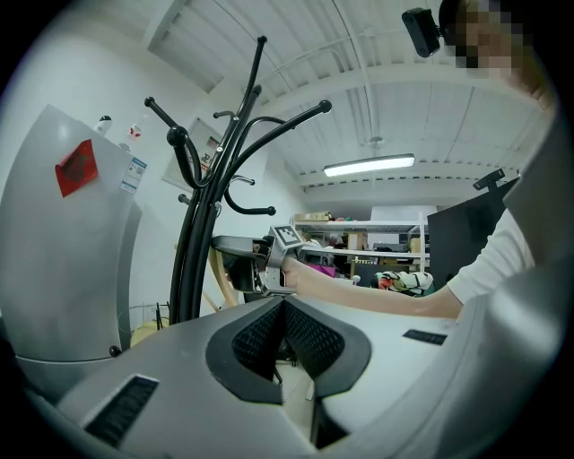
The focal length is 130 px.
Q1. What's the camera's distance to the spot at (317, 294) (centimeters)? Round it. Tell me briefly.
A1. In camera coordinates, the spot at (317, 294) has a depth of 27 centimeters.

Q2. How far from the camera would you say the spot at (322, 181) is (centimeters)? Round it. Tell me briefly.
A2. In this image, the depth of the spot at (322, 181) is roughly 269 centimeters.

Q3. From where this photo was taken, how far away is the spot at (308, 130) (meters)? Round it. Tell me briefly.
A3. From the viewpoint of this photo, the spot at (308, 130) is 1.68 meters away.

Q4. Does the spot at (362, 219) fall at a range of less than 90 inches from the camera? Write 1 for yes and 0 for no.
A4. 0

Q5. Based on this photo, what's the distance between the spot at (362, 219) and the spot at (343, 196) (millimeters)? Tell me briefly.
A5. The distance of the spot at (362, 219) from the spot at (343, 196) is about 1251 millimeters.

